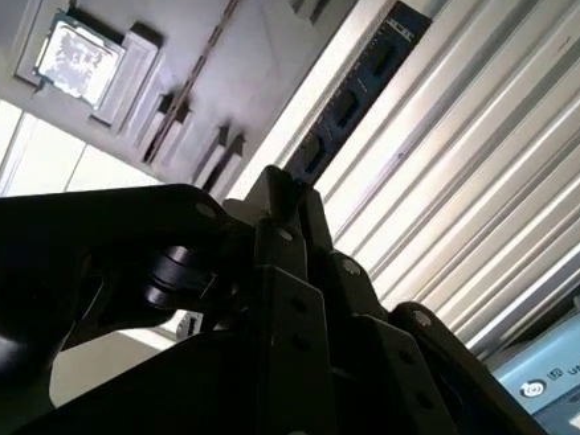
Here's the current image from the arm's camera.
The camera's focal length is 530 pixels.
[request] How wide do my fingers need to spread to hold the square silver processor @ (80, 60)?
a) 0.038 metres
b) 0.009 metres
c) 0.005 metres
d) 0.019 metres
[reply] a
